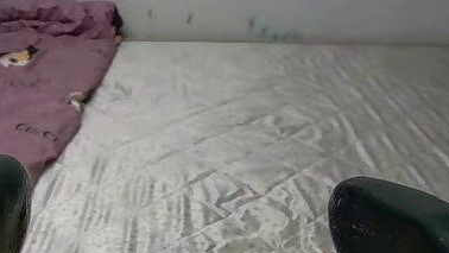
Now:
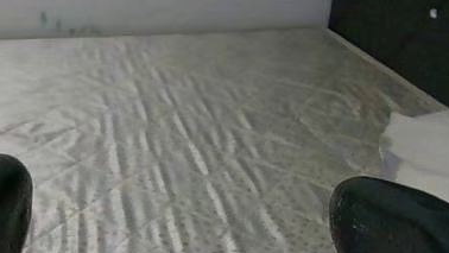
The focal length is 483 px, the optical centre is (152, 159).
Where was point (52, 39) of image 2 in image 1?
[258, 44]
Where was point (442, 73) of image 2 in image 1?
out of view
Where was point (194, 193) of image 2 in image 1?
out of view
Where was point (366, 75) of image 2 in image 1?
out of view
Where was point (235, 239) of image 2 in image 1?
out of view
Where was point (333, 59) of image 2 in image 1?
out of view
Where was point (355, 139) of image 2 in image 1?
out of view
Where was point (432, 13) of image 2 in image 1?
out of view
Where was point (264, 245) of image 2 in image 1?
out of view
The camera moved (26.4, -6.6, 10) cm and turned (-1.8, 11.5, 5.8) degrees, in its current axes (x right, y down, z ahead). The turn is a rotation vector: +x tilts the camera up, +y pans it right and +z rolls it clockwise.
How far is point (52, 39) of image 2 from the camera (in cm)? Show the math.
In image 1: (258, 44)
Lens distortion: small
Corrected for the turn = (258, 44) rotated by (1.8, -11.5, -5.8) degrees = (147, 25)
Shift in x = 147 - 52 = 95 px
Pixels from centre = 147 - 152 = -5 px
Depth = (focal length * move right - pixels from centre * move ahead) / shift = (483 * 26.4 - (-5) * 10) / 95 = (12751.2 - (-50)) / 95 = 12801.2 / 95 = 134.7 cm
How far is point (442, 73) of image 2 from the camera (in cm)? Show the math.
In image 1: out of view, so can't triangulate
Depth ~ 101.8 cm
